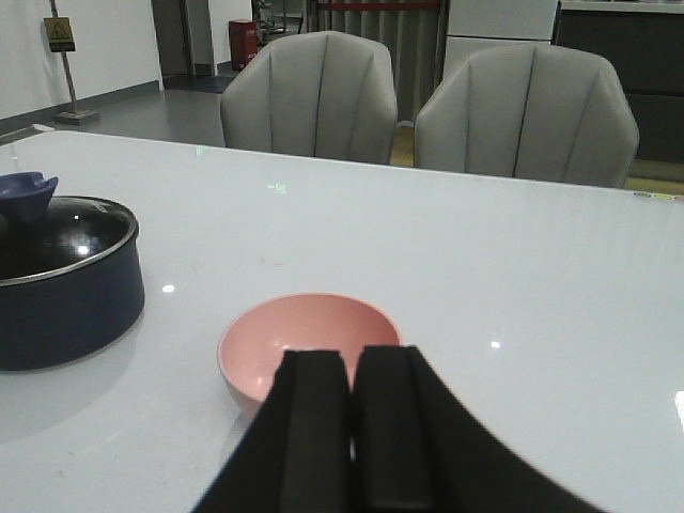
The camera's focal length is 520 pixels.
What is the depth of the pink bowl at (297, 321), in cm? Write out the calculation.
Actual span ≈ 13.5 cm
Opposite edges: (221, 371), (385, 315)
Apparent span = √((385 - 221)² + (371 - 315)²) = 173 px
Depth = focal length × actual span / apparent span = 520 × 13.5 / 173 = 40.6 cm
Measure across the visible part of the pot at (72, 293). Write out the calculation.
Actual span ≈ 15.5 cm
Opposite edges: (72, 197), (72, 359)
Apparent span = 359 - 197 = 162 px
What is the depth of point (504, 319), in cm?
52.1
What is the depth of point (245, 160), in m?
0.96
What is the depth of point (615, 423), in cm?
39.9
